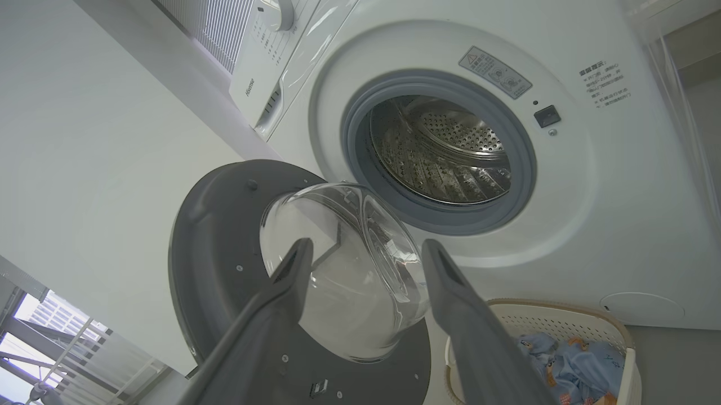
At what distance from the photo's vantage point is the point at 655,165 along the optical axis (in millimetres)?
275

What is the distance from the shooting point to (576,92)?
0.267 metres

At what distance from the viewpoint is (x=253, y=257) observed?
29.2cm

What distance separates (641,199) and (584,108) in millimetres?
137

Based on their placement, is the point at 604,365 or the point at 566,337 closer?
the point at 604,365

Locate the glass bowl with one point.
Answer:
(350, 270)

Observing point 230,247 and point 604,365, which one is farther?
point 604,365

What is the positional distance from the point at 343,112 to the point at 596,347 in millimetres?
545

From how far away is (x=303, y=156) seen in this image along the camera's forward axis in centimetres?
58.7

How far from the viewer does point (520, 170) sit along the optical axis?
381 millimetres

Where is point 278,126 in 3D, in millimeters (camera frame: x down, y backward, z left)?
(-155, -553, 162)

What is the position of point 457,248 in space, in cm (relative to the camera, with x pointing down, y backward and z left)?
(9.3, -58.1, -20.5)

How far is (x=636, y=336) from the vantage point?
1.508 feet

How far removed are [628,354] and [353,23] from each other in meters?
0.551

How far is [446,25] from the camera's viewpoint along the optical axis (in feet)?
0.964

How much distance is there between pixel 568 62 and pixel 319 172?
44.7cm

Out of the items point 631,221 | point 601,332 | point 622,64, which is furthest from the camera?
point 601,332

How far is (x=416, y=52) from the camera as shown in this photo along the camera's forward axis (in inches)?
13.09
